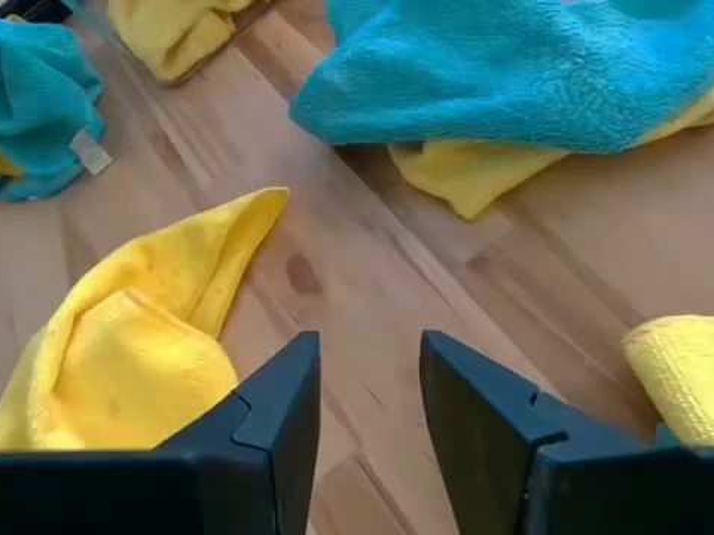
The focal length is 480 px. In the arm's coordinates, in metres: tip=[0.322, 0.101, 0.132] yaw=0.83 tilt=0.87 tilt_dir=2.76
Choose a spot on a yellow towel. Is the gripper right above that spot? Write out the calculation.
Yellow towel: at (122, 372)
Going straight down, the gripper lands at: (468, 424)
Offset right in the picture ≈ -0.171 m
Offset up in the picture ≈ 0.029 m
Picture right, in the arm's axes = (cos(yaw), sin(yaw)) = (cos(0.83), sin(0.83)) = (0.675, 0.738)
Picture up, in the arm's axes = (-sin(yaw), cos(yaw)) = (-0.738, 0.675)
Move = offset right × picture right + offset up × picture up = -0.171 × (0.675, 0.738) + 0.029 × (-0.738, 0.675) = (-0.137, -0.107) m
Goal = tip + move = (0.322, 0.101) + (-0.137, -0.107) = (0.185, -0.006) m
Length of the move = √((-0.137)² + (-0.107)²) = 0.174 m
Lined up (within 0.02 m)? 0.174 ≥ 0.02, so no
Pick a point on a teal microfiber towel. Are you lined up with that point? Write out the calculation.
Teal microfiber towel: at (555, 73)
Going straight down, the gripper lands at: (468, 424)
Offset right in the picture ≈ 0.065 m
Offset up in the picture ≈ 0.151 m
Picture right, in the arm's axes = (cos(yaw), sin(yaw)) = (cos(0.83), sin(0.83)) = (0.675, 0.738)
Picture up, in the arm's axes = (-sin(yaw), cos(yaw)) = (-0.738, 0.675)
Move = offset right × picture right + offset up × picture up = 0.065 × (0.675, 0.738) + 0.151 × (-0.738, 0.675) = (-0.068, 0.150) m
Goal = tip + move = (0.322, 0.101) + (-0.068, 0.150) = (0.254, 0.251) m
Length of the move = √((-0.068)² + 0.150²) = 0.165 m
Lined up (within 0.02 m)? 0.165 ≥ 0.02, so no
